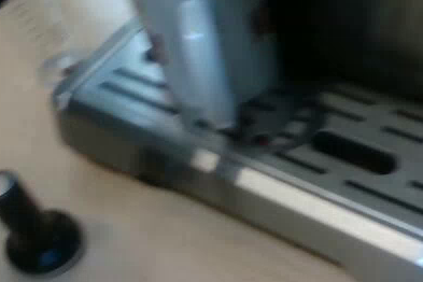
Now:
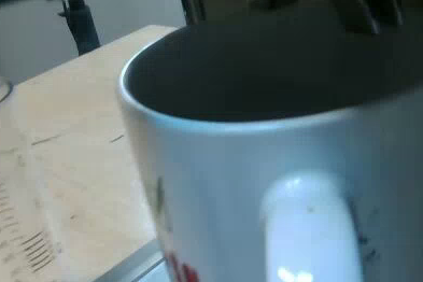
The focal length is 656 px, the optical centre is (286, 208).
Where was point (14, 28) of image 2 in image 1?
out of view
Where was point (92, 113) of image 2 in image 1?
out of view
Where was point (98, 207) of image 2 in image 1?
out of view
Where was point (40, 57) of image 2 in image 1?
out of view
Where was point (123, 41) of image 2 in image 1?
out of view
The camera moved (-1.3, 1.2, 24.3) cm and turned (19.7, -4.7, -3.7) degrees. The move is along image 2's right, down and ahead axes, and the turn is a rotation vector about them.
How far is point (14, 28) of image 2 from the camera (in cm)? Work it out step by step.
Same point in image 1: out of view, so can't triangulate
Depth by eye ~ 104.4 cm
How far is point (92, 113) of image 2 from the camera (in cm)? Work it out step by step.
Same point in image 1: out of view, so can't triangulate
Depth by eye ~ 50.4 cm
